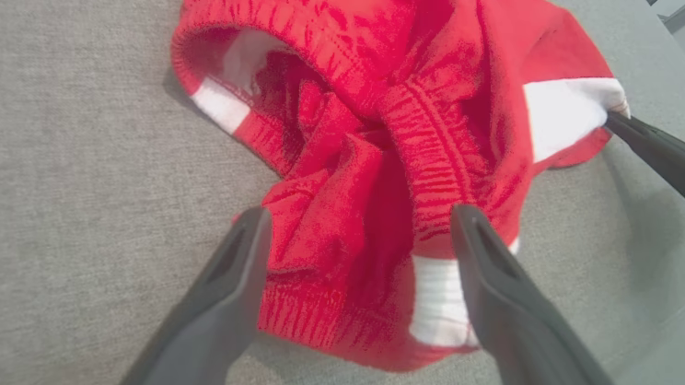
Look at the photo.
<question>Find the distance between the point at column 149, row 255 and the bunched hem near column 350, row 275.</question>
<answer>6.8cm</answer>
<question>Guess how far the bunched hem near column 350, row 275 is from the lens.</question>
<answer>13.8cm</answer>
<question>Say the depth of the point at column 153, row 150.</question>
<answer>16.4cm</answer>
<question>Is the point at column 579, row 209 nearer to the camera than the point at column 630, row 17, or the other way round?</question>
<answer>the point at column 579, row 209</answer>
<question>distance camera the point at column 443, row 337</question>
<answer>11.3cm</answer>
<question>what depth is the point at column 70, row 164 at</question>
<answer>15.1cm</answer>
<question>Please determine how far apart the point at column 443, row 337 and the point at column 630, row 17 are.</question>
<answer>50.1cm</answer>
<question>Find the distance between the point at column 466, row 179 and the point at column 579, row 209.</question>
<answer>18.4cm</answer>
